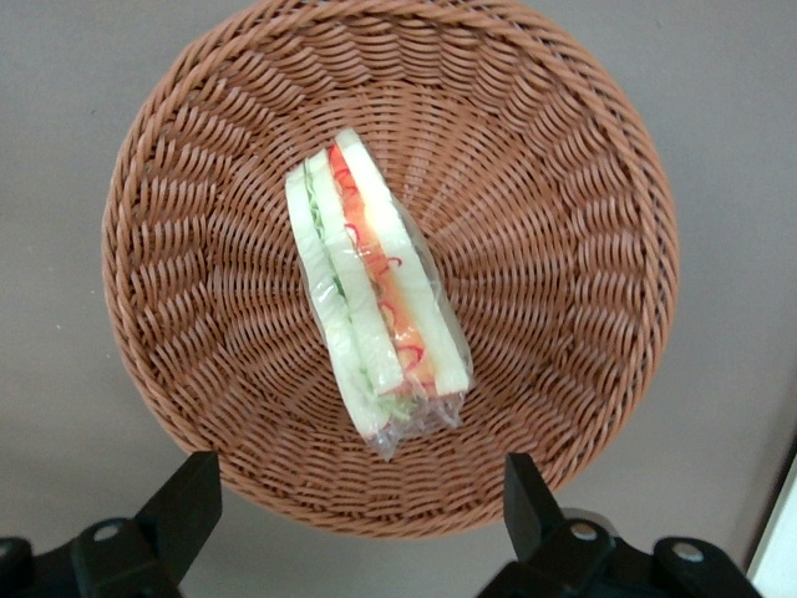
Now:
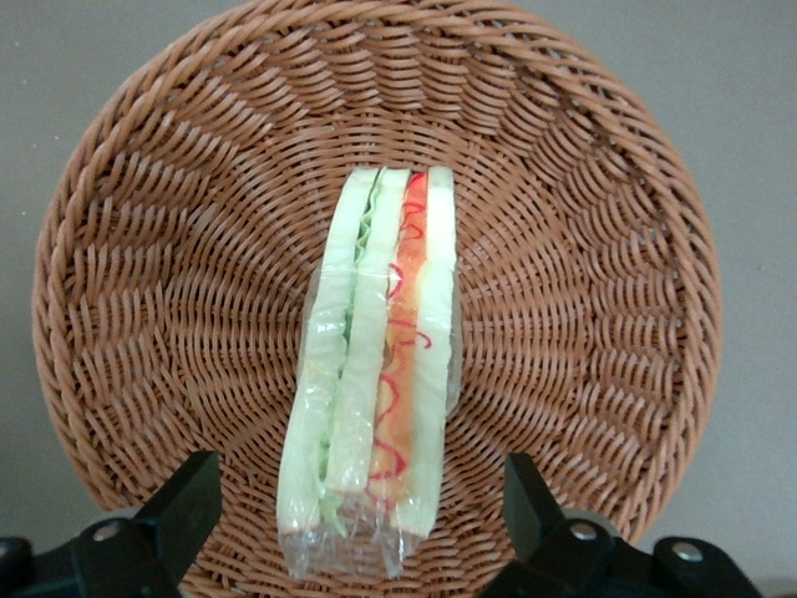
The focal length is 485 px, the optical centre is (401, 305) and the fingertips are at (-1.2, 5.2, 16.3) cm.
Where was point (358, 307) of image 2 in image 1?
[338, 268]
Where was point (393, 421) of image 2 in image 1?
[400, 327]
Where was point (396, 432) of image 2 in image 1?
[406, 333]
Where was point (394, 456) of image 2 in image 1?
[412, 350]
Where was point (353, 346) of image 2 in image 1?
[348, 296]
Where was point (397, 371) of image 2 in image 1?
[386, 294]
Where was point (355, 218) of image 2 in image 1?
[305, 209]
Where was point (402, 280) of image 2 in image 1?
[358, 230]
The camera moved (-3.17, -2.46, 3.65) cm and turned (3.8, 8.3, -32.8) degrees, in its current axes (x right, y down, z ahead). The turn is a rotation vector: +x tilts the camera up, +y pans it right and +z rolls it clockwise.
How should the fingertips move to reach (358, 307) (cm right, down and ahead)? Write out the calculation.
Match in image 1: (338, 268)
Lens distortion: small
With the camera's turn undone = (338, 268) rotated by (-3.8, -8.3, 32.8) degrees = (291, 249)
Disparity in x = 291 - 358 = -67 px
Pixels from centre = 291 - 401 = -110 px
Depth = (focal length * move right - pixels from centre * move ahead) / disparity = (485 * (-3.17) - (-110) * 3.65) / (-67) = (-1537.45 - (-401.5)) / (-67) = -1135.95 / (-67) = 17.0 cm
Right of the camera = (x - centre x) * depth / focal length = (358 - 401) * 17.0 / 485 = -1.5 cm
Down from the camera = (y - centre y) * depth / focal length = (307 - 305) * 17.0 / 485 = 0.1 cm
Offset = (right, down, depth) - fingertips = (-1.5, 0.1, 17.0) - (-1.2, 5.2, 16.3) = (-0.3, -5.1, 0.7) cm
Between the fingers? no
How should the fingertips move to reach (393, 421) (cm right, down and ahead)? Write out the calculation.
Match in image 1: (400, 327)
Lens distortion: small
With the camera's turn undone = (400, 327) rotated by (-3.8, -8.3, 32.8) degrees = (312, 334)
Disparity in y = 334 - 421 = -87 px
Pixels from centre = 334 - 305 = 29 px
Depth = (focal length * move down - pixels from centre * move ahead) / disparity = (485 * (-2.46) - 29 * 3.65) / (-87) = (-1193.1 - 105.85) / (-87) = -1298.95 / (-87) = 14.9 cm
Right of the camera = (x - centre x) * depth / focal length = (393 - 401) * 14.9 / 485 = -0.2 cm
Down from the camera = (y - centre y) * depth / focal length = (421 - 305) * 14.9 / 485 = 3.6 cm
Offset = (right, down, depth) - fingertips = (-0.2, 3.6, 14.9) - (-1.2, 5.2, 16.3) = (1.0, -1.6, -1.4) cm
Between the fingers? no
